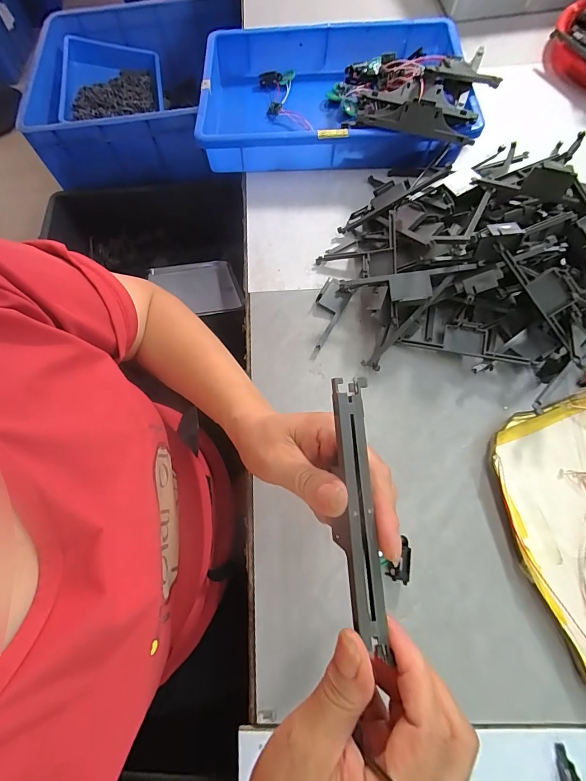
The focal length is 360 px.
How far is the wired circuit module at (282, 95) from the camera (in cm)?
56.1
